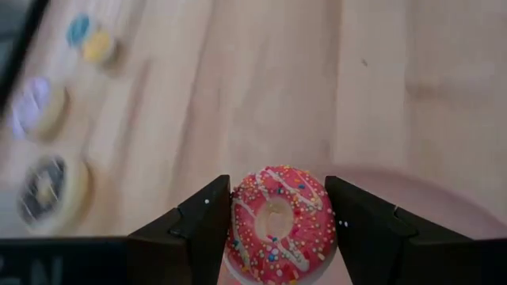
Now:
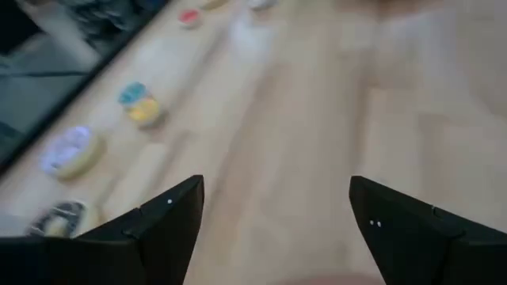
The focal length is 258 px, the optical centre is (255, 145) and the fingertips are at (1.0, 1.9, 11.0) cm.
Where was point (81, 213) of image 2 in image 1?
[65, 171]
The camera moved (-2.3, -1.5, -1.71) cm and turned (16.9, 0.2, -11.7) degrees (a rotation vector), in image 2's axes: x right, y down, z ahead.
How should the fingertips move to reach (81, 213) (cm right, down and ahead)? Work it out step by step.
Match in image 1: (65, 171)
Lens distortion: small
Without the rotation = (65, 171) rotated by (-16.9, -0.2, 11.7) degrees = (44, 209)
Parallax in x = 44 - 81 = -37 px
Pixels from centre = 44 - 255 = -211 px
Depth = (focal length * move right - pixels from centre * move ahead) / parallax = (258 * (-2.3) - (-211) * (-1.71)) / (-37) = (-593.4 - 360.81) / (-37) = -954.21 / (-37) = 25.8 cm
Right of the camera ≈ -17.6 cm
Down from the camera ≈ 6.9 cm
Offset = (right, down, depth) - fingertips = (-17.6, 6.9, 25.8) - (1.0, 1.9, 11.0) = (-18.6, 5.0, 14.8) cm
Between the fingers? no
